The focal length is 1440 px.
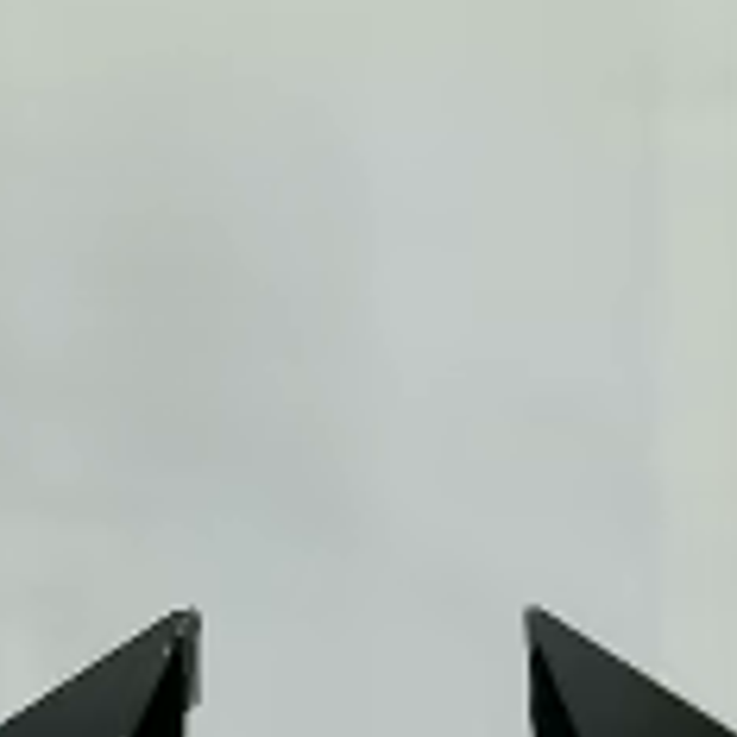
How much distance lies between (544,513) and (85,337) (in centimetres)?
12.2

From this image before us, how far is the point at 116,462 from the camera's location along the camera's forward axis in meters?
0.361

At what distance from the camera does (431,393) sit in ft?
1.093

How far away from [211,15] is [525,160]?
0.266 ft

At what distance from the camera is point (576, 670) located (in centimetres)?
15.8

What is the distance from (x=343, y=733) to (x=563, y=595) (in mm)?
67

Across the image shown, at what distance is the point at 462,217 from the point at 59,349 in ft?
0.357

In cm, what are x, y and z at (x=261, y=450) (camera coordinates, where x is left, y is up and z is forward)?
(2.6, -2.0, 34.8)

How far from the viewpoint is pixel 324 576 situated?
0.348 m

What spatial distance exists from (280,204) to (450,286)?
0.045 m

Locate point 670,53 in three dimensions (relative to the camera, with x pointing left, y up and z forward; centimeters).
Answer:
(-6.2, 6.5, 30.7)

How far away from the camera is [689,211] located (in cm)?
31.0

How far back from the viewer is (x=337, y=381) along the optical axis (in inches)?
13.38

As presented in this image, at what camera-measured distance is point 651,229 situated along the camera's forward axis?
312 millimetres

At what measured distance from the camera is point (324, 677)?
352 millimetres

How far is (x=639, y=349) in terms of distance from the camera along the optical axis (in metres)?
0.317

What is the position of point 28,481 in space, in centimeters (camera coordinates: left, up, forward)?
(8.8, -2.9, 36.8)

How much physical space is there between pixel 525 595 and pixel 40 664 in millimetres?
132
